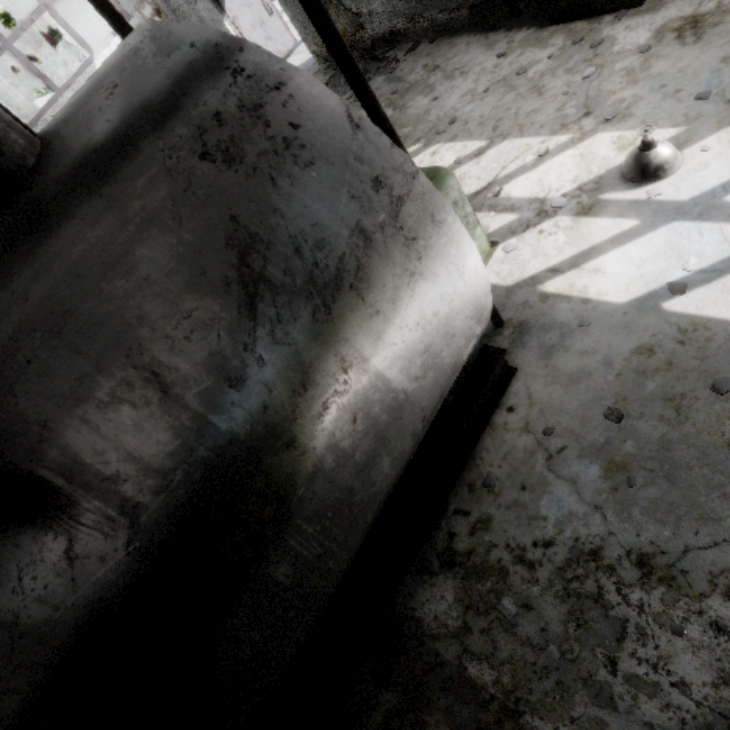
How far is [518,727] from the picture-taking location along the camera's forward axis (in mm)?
3372

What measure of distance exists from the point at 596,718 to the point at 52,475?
3.63 meters

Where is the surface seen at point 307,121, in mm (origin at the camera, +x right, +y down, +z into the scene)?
(-308, -1353, 2920)

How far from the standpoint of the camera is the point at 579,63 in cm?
712

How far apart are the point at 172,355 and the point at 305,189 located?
114 centimetres

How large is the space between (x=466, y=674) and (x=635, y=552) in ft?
5.32

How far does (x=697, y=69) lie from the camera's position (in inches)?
228

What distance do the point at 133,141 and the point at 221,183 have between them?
0.55 metres

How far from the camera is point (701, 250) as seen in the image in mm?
4548

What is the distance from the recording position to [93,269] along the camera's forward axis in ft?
8.69

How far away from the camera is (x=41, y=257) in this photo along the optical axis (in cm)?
270

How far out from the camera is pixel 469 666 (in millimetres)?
3765

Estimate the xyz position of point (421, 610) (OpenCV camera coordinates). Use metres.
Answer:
(0.50, 2.15, 4.22)

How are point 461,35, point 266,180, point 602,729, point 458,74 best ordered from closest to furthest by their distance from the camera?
point 266,180
point 602,729
point 458,74
point 461,35

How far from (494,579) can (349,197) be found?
10.4ft

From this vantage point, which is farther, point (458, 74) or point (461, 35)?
point (461, 35)

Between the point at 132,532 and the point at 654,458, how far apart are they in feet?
12.1

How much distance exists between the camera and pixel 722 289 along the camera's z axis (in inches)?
167

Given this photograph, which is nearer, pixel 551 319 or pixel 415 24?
pixel 551 319

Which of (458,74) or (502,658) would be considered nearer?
(502,658)

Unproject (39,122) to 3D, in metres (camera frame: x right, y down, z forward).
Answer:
(-7.63, -5.69, 12.95)

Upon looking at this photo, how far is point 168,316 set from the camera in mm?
2625

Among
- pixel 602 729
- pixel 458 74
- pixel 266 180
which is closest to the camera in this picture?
pixel 266 180
